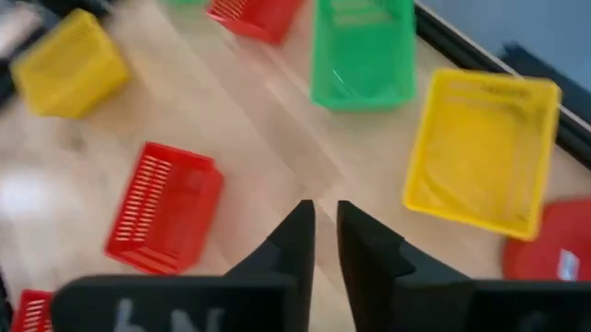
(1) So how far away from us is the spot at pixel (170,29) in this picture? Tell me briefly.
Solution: The camera is separated from the spot at pixel (170,29) by 50.1 centimeters.
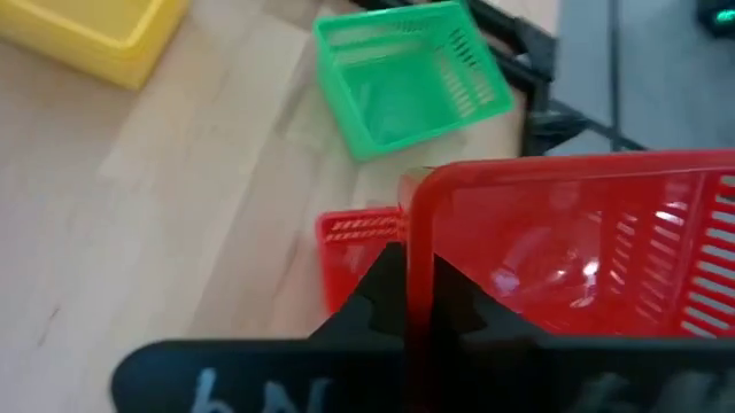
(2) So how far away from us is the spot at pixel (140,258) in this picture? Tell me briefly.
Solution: The camera is separated from the spot at pixel (140,258) by 24.5 centimeters.
